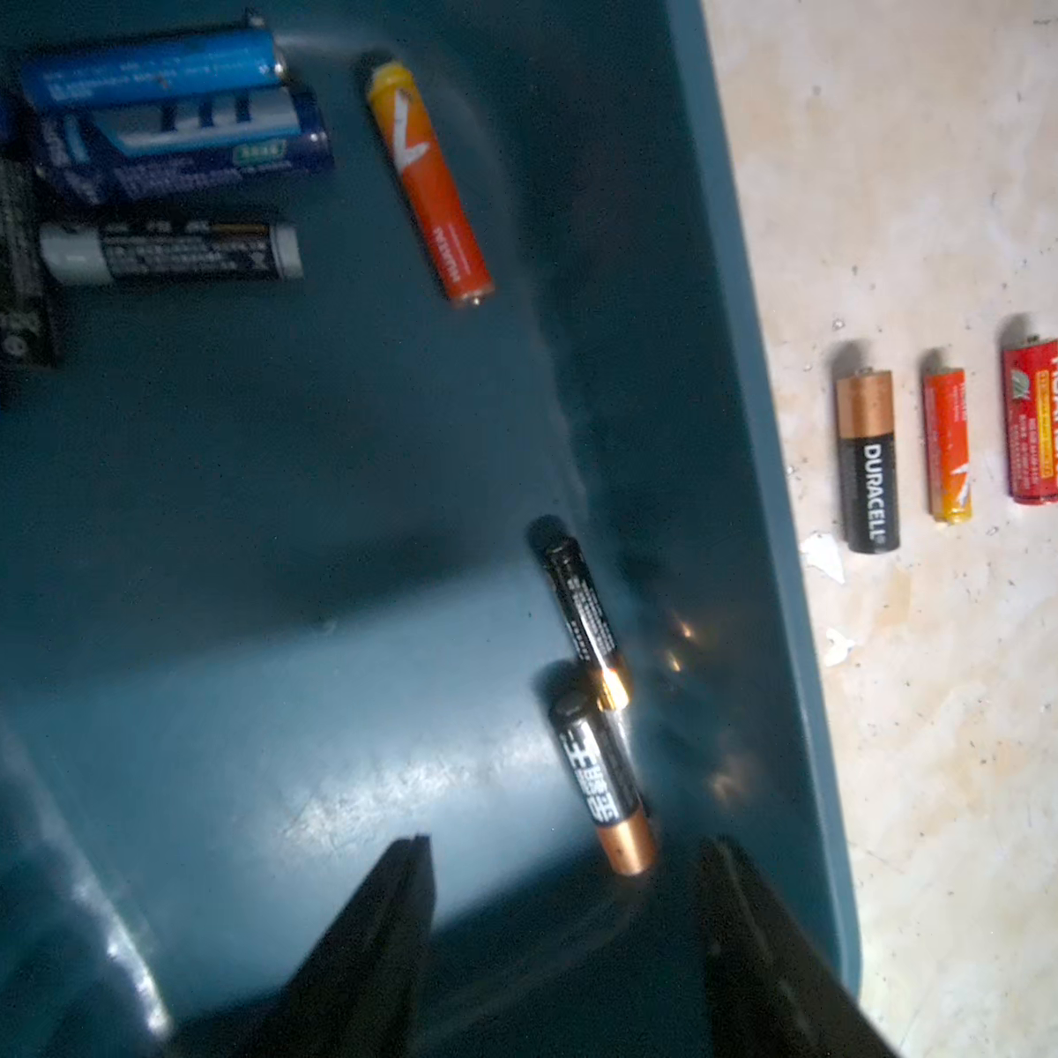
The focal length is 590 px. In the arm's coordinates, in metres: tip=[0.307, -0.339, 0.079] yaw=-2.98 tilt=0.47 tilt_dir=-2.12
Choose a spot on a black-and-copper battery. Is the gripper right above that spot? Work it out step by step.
Black-and-copper battery: at (592, 747)
Going straight down, the gripper lands at: (506, 714)
Gap right in the image ≈ 0.020 m
Gap up in the image ≈ -0.008 m
Image right, in the arm's axes = (cos(yaw), sin(yaw)) = (cos(-2.98), sin(-2.98)) = (-0.987, -0.161)
Image up, in the arm's axes = (-sin(yaw), cos(yaw)) = (0.161, -0.987)
Move = gap right · image right + gap up · image up = 0.020 · (-0.987, -0.161) + (-0.008) · (0.161, -0.987) = (-0.021, 0.005) m
New position = tip + move = (0.307, -0.339) + (-0.021, 0.005) = (0.286, -0.334) m
Length of the move = √((-0.021)² + 0.005²) = 0.022 m
Lined up (within 0.02 m)? 0.022 ≥ 0.02, so no
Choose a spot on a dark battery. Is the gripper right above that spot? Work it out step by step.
Dark battery: at (562, 556)
Going straight down, the gripper lands at: (506, 714)
Gap right in the image ≈ 0.013 m
Gap up in the image ≈ 0.038 m
Image right, in the arm's axes = (cos(yaw), sin(yaw)) = (cos(-2.98), sin(-2.98)) = (-0.987, -0.161)
Image up, in the arm's axes = (-sin(yaw), cos(yaw)) = (0.161, -0.987)
Move = gap right · image right + gap up · image up = 0.013 · (-0.987, -0.161) + 0.038 · (0.161, -0.987) = (-0.007, -0.040) m
New position = tip + move = (0.307, -0.339) + (-0.007, -0.040) = (0.300, -0.379) m
Length of the move = √((-0.007)² + (-0.040)²) = 0.041 m
Lined up (within 0.02 m)? 0.041 ≥ 0.02, so no
